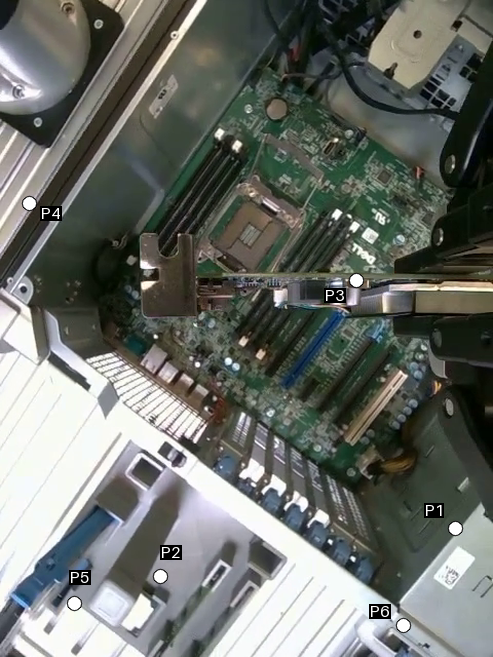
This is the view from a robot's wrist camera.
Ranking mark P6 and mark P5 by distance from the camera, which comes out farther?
mark P5
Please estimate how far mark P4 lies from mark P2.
about 43.3cm
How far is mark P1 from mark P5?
about 42.6cm
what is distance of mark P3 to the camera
about 13.4cm
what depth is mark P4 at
about 44.0cm
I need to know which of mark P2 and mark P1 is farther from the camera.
mark P2
